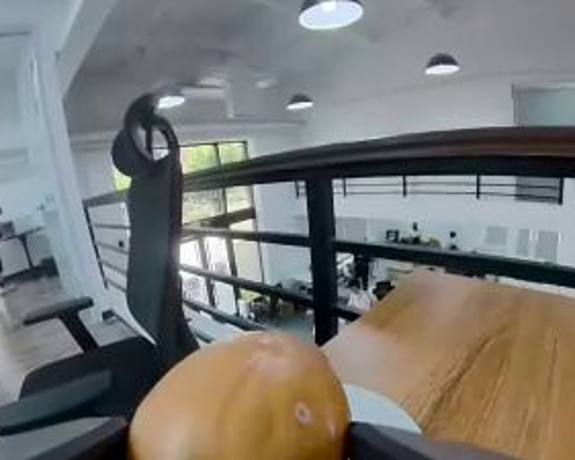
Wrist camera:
Prompt: Say how much deeper point x=275, y=90 sits than point x=475, y=199. Report lengths in meters.
Response: 1.31

Prompt: How do point x=86, y=99 and point x=113, y=358 compare, which is closer to the camera?
Response: point x=113, y=358

Prompt: If I'm looking through this camera, how far away is point x=93, y=174, in meters?
Response: 4.61

Prompt: Range to point x=283, y=64, in meters?
Response: 5.85

Prompt: depth from camera for point x=234, y=29
Report lengths in meters.
Response: 4.66

Prompt: Straight-line distance, point x=475, y=199 to point x=113, y=358, in meters?
Response: 5.93

